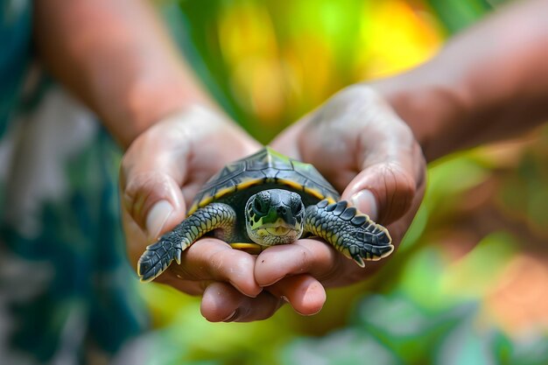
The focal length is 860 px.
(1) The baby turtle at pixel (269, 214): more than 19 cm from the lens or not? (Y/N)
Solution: Y
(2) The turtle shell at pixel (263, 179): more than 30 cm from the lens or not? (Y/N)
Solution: Y
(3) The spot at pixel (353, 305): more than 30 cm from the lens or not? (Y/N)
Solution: Y
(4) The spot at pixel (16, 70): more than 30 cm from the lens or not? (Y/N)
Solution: Y
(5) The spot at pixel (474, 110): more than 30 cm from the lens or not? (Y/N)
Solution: Y
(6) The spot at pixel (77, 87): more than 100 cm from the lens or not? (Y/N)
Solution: N
